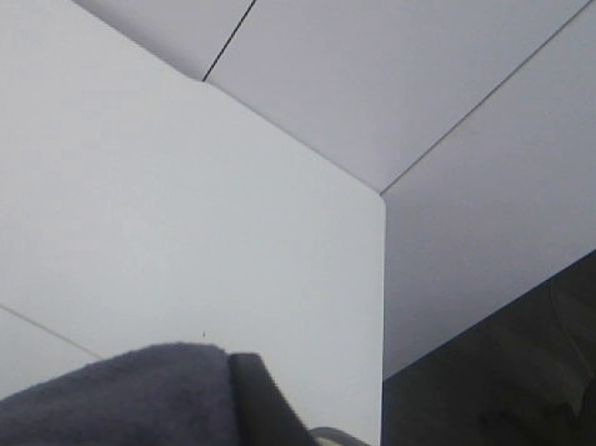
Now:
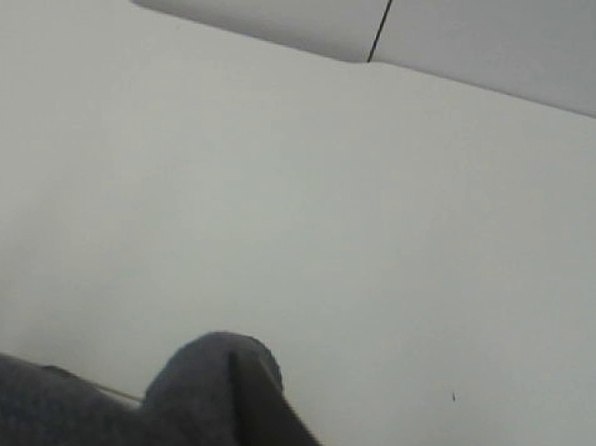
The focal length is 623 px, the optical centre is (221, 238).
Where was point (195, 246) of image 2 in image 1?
[41, 179]
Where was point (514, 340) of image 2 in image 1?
[259, 301]
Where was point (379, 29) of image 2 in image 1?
[217, 56]
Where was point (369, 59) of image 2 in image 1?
[204, 79]
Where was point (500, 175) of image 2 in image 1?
[277, 190]
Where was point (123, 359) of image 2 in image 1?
out of view
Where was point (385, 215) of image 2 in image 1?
[192, 195]
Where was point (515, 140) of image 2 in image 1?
[293, 168]
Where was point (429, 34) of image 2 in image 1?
[252, 72]
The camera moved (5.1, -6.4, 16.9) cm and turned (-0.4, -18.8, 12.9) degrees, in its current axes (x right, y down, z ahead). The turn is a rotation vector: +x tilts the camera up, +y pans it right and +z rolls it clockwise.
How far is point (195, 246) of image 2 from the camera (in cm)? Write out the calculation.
In image 1: (41, 179)
Lens distortion: small
With the camera's turn undone = (41, 179) rotated by (0.4, 18.8, -12.9) degrees = (240, 195)
Parallax in y = 195 - 246 = -51 px
Pixels from centre = 195 - 238 = -43 px
Depth = (focal length * move down - pixels from centre * move ahead) / parallax = (623 * (-6.4) - (-43) * 16.9) / (-51) = (-3987.2 - (-726.7)) / (-51) = -3260.5 / (-51) = 63.9 cm
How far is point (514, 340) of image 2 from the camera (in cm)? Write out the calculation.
In image 1: (259, 301)
Lens distortion: small
With the camera's turn undone = (259, 301) rotated by (0.4, 18.8, -12.9) degrees = (489, 266)
Parallax in y = 266 - 340 = -74 px
Pixels from centre = 266 - 238 = 28 px
Depth = (focal length * move down - pixels from centre * move ahead) / parallax = (623 * (-6.4) - 28 * 16.9) / (-74) = (-3987.2 - 473.2) / (-74) = -4460.4 / (-74) = 60.3 cm
